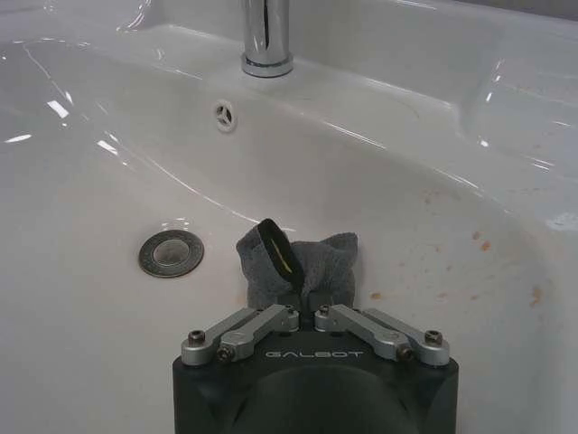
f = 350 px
the drain at (172, 253)_width = 61 mm
camera-to-drain at (172, 253) distance = 333 mm
